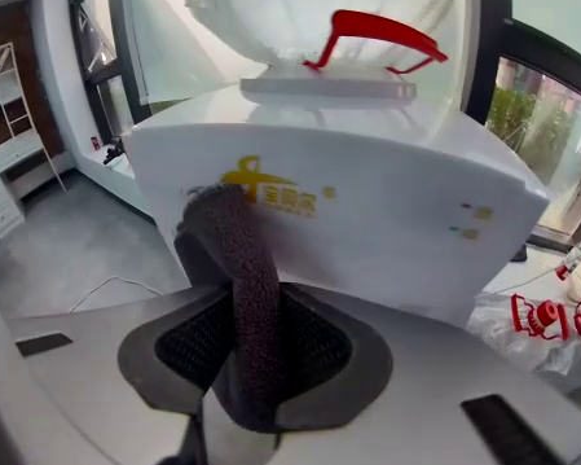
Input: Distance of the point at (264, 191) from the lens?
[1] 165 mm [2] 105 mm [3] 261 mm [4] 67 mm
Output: 2
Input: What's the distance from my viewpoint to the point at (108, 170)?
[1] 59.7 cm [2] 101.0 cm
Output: 2
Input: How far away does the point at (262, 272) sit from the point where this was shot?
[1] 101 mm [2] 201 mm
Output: 1
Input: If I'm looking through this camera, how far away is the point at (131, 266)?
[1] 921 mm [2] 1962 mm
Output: 1
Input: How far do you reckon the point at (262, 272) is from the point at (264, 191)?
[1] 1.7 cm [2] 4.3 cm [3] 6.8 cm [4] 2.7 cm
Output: 2
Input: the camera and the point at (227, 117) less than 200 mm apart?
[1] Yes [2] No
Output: 1
